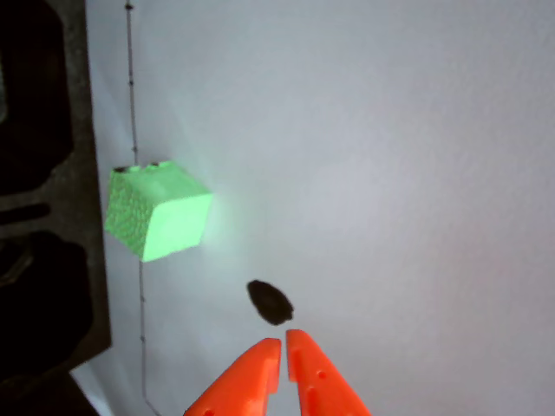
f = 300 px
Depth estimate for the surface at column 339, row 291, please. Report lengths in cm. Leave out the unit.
10.6
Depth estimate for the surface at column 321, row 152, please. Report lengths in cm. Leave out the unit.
9.9
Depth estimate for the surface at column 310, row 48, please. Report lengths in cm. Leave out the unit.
9.4
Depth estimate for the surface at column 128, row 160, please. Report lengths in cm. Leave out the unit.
16.4
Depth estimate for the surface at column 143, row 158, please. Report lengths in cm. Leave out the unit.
15.4
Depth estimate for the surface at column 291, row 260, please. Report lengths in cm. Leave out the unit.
11.5
